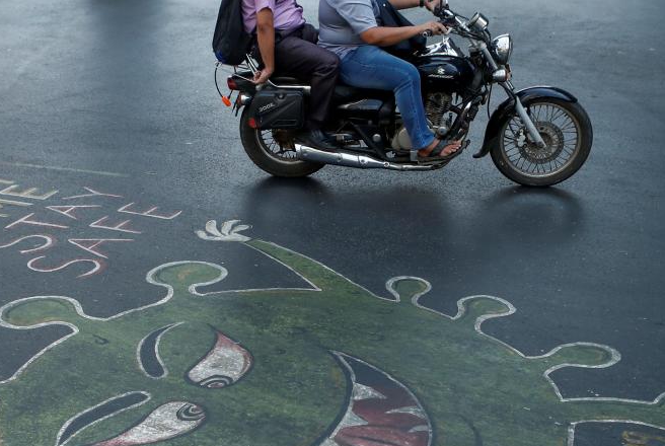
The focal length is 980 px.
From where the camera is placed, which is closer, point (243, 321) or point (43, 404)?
point (43, 404)

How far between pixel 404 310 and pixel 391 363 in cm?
58

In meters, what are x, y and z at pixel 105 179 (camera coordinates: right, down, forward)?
(-1.53, -0.29, 6.57)

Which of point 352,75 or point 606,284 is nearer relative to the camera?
point 606,284

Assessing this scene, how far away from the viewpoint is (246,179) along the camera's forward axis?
263 inches

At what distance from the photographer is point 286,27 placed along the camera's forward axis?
6.37 metres

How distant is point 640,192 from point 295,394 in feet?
11.1

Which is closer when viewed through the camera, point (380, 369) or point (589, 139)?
point (380, 369)

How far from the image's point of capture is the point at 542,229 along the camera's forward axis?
5789mm

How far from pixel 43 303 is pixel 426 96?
2895 mm

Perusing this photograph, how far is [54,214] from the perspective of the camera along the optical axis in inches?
233

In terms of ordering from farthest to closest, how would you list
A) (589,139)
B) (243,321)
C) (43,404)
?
(589,139) > (243,321) > (43,404)

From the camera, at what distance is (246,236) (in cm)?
565

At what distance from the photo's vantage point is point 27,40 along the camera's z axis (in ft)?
37.8

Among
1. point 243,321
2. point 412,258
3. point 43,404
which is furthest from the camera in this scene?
point 412,258

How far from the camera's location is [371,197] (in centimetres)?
637

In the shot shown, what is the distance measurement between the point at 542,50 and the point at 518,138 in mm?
4338

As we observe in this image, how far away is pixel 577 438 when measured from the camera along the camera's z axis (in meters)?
3.60

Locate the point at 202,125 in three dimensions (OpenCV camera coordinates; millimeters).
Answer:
(-1058, -784, 7957)

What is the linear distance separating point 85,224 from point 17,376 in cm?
190

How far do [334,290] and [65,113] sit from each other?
4.26 meters

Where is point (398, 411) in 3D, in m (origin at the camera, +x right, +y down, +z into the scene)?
(0.26, 0.73, 3.78)

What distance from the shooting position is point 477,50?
6.29m
